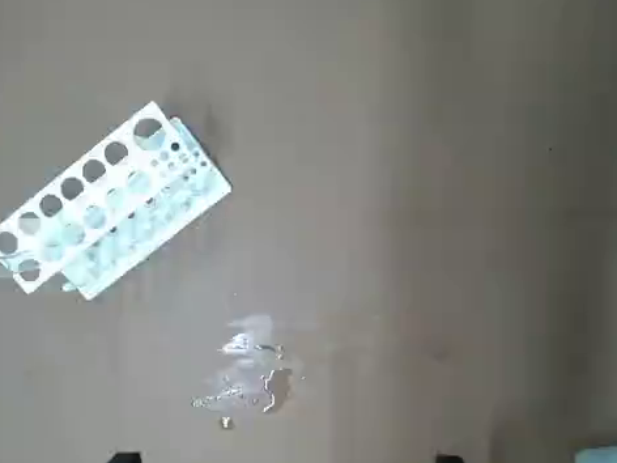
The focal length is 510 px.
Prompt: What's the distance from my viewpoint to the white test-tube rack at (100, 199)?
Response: It's 49.1 centimeters away.

